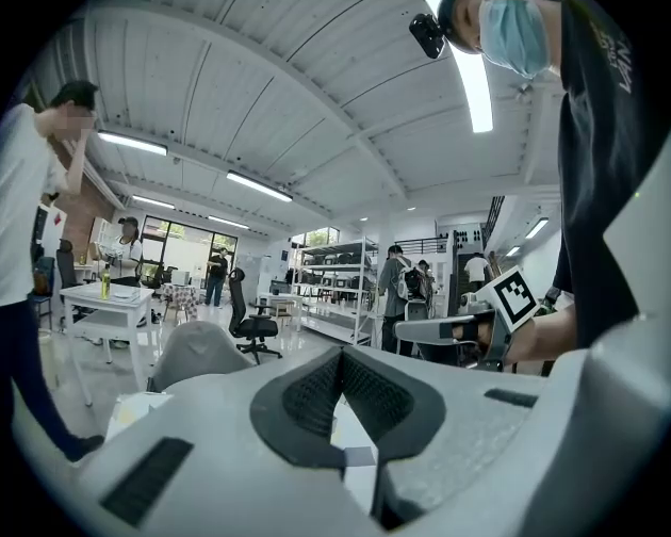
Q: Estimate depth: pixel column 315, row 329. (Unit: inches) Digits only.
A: 127
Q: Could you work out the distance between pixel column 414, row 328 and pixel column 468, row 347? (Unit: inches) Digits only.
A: 3
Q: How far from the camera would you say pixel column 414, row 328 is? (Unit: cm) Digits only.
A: 18
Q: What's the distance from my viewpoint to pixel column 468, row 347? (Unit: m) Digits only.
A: 0.15
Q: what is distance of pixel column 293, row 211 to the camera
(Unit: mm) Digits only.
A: 4263
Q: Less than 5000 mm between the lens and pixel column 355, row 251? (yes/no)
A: yes
